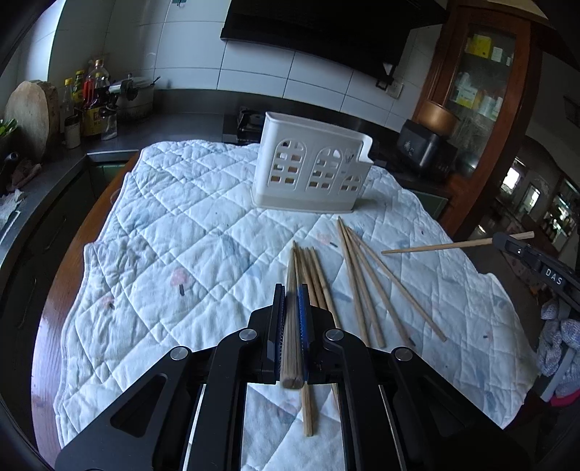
**Question:** What is the distance between the camera and the spot at (x=122, y=315)?
Options: 483 millimeters | 164 millimeters | 337 millimeters | 236 millimeters
**Answer:** 164 millimeters

**Question:** What is the distance between the camera and the spot at (x=205, y=174)?
Options: 91 millimeters | 406 millimeters | 859 millimeters | 192 millimeters
**Answer:** 406 millimeters

**Question:** What is the distance between the camera and the spot at (x=346, y=203)?
Options: 1625 millimeters | 810 millimeters | 403 millimeters
**Answer:** 403 millimeters

**Question:** What is the distance between the camera and the spot at (x=242, y=296)?
Options: 431 millimeters | 119 millimeters | 226 millimeters
**Answer:** 226 millimeters

